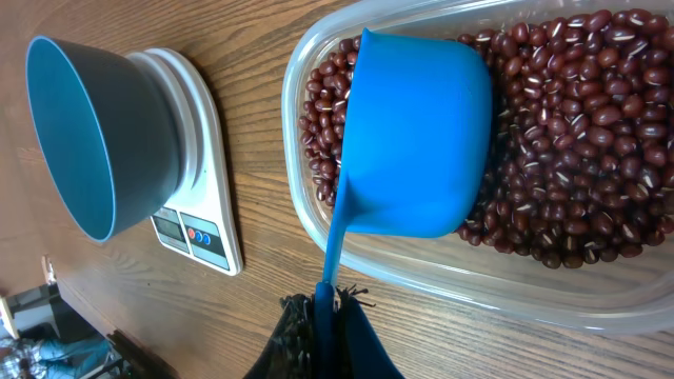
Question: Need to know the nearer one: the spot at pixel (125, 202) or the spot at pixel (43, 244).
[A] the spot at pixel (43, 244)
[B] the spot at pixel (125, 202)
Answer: B

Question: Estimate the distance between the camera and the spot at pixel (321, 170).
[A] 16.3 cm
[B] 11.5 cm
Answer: A

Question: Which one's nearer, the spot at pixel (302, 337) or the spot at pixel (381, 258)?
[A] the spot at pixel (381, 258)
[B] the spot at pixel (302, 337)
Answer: B

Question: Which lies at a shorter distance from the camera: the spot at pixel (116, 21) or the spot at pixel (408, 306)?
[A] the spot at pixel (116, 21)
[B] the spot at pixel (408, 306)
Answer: B

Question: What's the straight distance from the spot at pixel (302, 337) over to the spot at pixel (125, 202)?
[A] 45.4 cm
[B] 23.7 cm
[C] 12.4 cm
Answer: B

